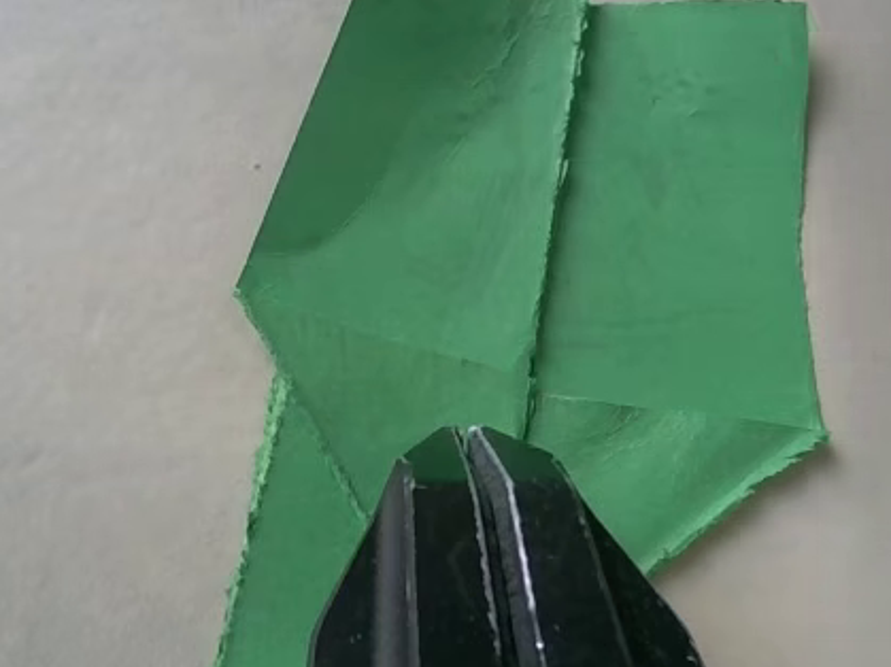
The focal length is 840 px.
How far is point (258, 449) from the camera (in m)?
0.107
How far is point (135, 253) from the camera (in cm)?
12.0
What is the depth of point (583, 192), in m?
0.125
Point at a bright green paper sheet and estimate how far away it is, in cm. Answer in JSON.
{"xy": [530, 234], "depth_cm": 12.1}
